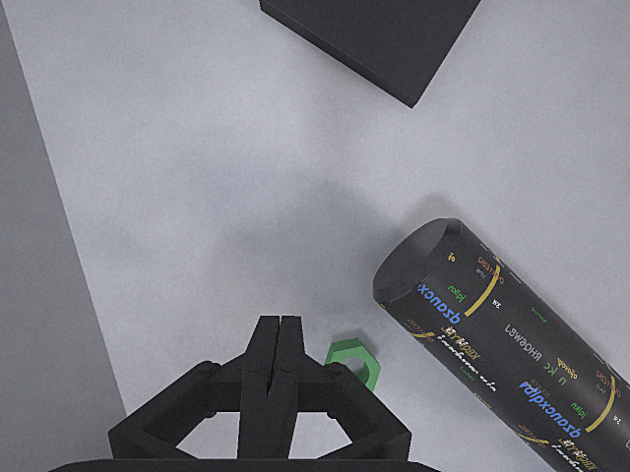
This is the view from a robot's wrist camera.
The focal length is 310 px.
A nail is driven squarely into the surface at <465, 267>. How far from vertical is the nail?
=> roughly 14 deg
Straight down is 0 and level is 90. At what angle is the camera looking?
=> roughly 3 deg
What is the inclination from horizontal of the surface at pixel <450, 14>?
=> roughly 0 deg
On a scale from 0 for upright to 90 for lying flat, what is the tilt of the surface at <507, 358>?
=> roughly 73 deg
